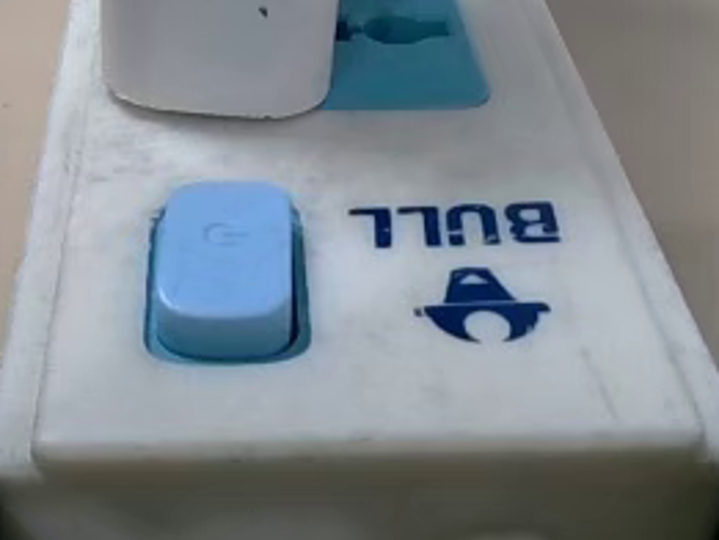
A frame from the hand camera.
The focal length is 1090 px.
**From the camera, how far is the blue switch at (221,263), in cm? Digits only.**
8.5

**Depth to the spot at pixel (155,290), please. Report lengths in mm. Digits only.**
83

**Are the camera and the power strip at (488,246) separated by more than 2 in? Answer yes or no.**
Yes

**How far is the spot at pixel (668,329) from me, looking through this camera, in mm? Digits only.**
87

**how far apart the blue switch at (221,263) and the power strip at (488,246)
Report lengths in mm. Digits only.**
23

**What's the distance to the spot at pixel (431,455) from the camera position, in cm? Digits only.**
7.8

